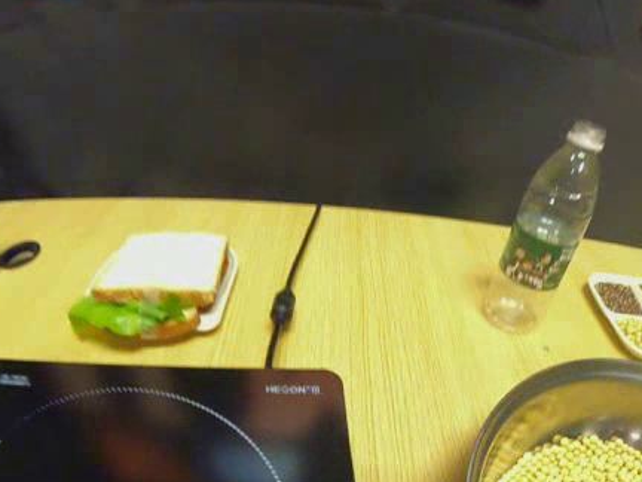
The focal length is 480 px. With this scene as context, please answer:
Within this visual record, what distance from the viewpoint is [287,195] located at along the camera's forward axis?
0.589 meters

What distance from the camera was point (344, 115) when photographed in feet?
1.741

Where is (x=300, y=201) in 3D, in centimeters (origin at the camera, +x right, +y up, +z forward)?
(-2.6, 5.6, 59.4)

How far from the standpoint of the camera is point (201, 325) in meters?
0.392

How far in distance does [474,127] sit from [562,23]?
17.9 cm

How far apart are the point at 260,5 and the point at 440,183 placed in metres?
0.331

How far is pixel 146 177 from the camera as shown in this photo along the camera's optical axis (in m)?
0.593

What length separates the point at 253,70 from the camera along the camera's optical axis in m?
0.515

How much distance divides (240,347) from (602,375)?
283 mm

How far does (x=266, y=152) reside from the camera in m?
0.561

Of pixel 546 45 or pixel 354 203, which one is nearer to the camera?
pixel 546 45

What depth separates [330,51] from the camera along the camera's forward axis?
496mm

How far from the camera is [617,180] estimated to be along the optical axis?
0.546 metres

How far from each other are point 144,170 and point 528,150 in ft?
1.568

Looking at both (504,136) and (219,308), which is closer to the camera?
(219,308)

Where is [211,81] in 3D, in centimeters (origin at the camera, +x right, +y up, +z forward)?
(-13.7, 21.5, 52.6)
